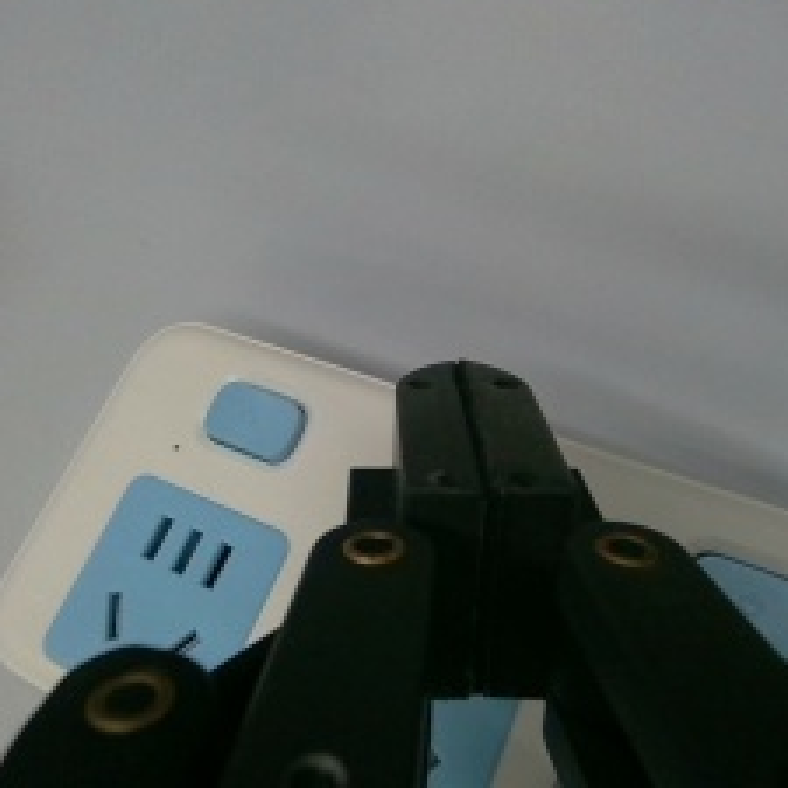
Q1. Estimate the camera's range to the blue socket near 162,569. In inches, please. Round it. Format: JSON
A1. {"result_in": 5}

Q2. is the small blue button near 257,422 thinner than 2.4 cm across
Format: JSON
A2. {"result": true}

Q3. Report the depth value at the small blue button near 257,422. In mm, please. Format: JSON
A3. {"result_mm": 137}

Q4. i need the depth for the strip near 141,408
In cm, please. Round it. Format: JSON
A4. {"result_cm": 14}

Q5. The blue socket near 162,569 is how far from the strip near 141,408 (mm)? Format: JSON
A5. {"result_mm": 32}

